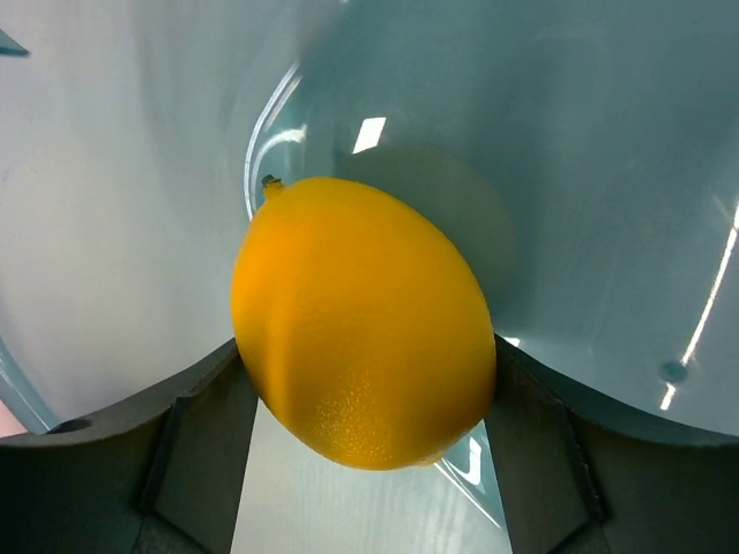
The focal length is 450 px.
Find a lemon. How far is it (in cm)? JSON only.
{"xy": [363, 326], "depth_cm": 10.6}
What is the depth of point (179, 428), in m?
0.08
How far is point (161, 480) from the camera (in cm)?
7.7
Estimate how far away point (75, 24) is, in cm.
15.9
